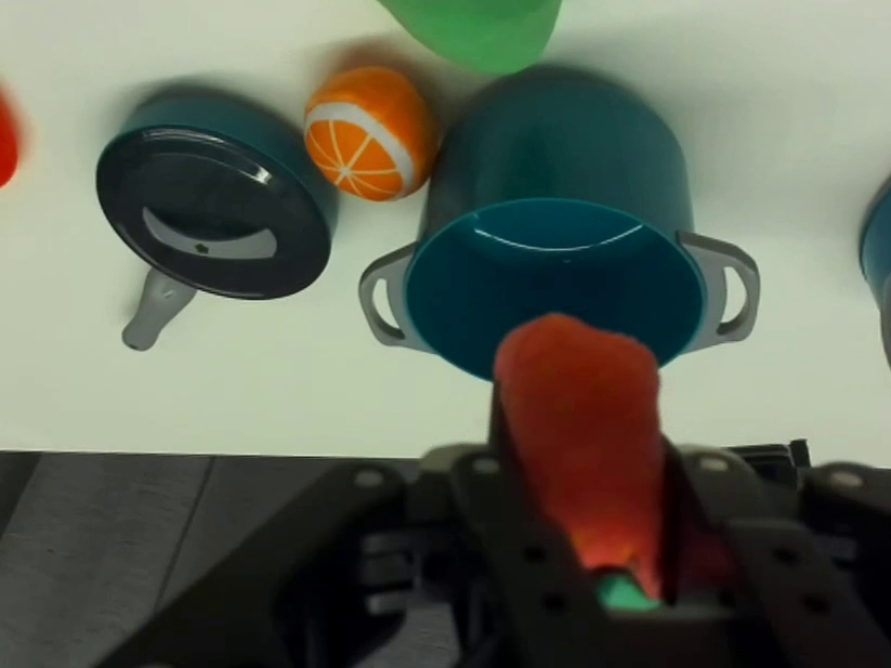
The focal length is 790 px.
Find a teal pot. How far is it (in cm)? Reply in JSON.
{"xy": [561, 153], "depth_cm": 28.0}
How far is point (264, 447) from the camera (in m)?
0.623
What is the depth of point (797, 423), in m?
0.478
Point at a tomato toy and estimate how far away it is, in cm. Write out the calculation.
Position in the image: (577, 418)
Opposite edges: (520, 464), (665, 451)
Size in the image = sqrt((665 - 520)^2 + (464 - 451)^2) = 146 px
True size: about 2.6 cm
Distance = focal length * true size / size in the image = 790 * 2.6 / 146 = 14.1 cm
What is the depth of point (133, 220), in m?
0.378
